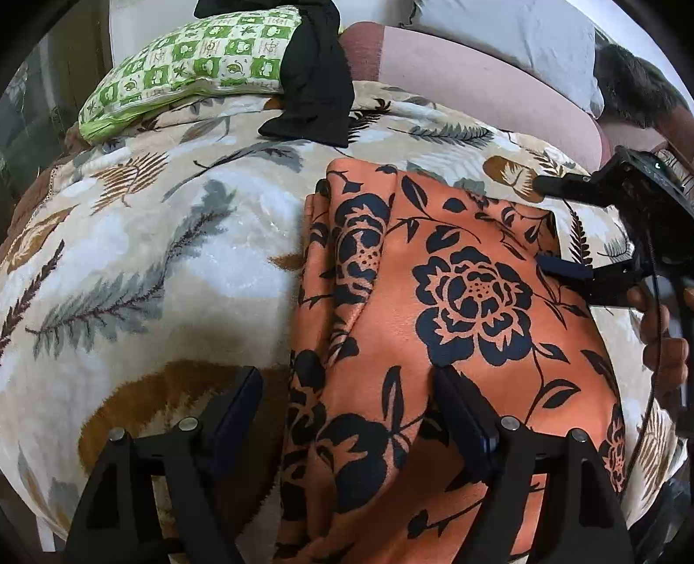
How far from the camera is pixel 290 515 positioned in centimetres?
7.3

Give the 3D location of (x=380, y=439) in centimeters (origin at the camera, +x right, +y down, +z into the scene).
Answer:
(1.2, 5.3, 7.9)

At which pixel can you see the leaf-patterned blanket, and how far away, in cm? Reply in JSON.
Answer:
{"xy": [171, 260], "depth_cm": 14.9}

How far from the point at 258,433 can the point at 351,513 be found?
0.225ft

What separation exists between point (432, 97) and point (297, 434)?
58.6 centimetres

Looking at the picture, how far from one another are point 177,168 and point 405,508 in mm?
370

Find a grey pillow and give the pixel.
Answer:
[499, 29]

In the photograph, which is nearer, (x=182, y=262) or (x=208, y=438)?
(x=208, y=438)

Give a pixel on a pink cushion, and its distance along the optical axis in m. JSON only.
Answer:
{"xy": [478, 85], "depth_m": 0.405}

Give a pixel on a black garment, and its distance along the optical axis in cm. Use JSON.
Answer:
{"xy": [316, 85], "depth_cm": 32.1}

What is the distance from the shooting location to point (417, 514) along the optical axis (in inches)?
2.67

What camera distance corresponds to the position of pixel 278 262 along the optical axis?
0.181 m

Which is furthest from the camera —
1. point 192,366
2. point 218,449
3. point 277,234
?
point 277,234

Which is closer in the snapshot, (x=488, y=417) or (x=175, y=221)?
(x=488, y=417)

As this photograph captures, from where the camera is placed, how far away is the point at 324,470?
0.247 ft

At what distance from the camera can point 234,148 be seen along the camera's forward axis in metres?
0.291

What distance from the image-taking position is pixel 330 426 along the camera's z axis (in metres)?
0.082

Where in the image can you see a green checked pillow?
[194,63]

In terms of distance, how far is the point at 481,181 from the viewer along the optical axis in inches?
12.49

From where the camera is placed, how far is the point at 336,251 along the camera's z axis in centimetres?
13.2

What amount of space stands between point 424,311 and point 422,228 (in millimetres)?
51

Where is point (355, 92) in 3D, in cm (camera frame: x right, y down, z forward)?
(1.6, -34.3, 39.5)
